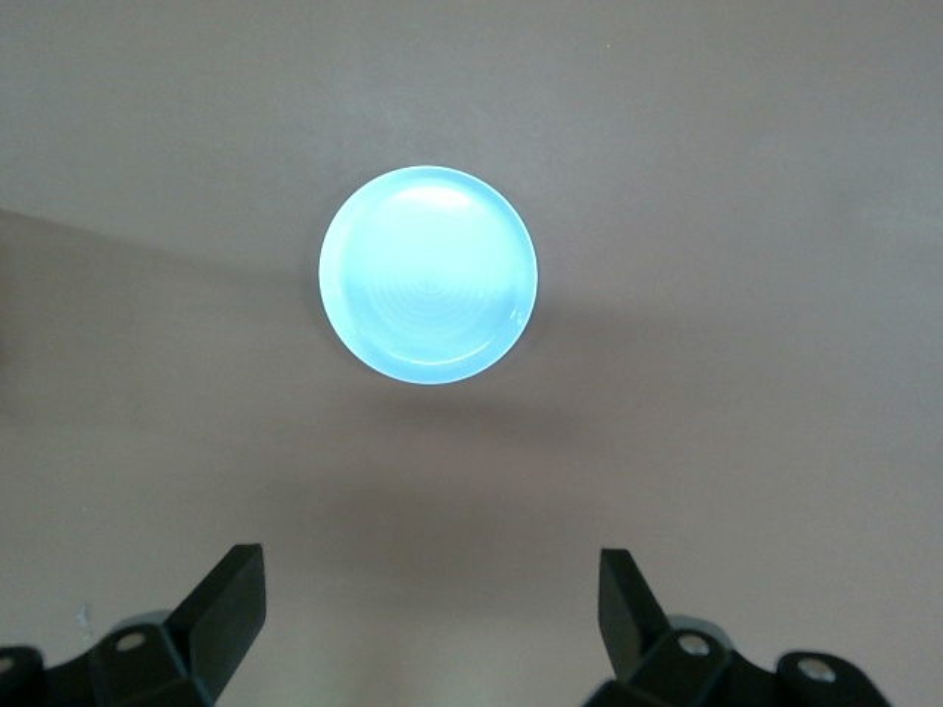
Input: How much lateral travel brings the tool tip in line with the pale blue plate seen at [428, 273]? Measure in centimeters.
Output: Left by 2.7 cm.
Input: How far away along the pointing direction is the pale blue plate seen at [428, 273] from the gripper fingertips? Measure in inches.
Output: 13.8 in.
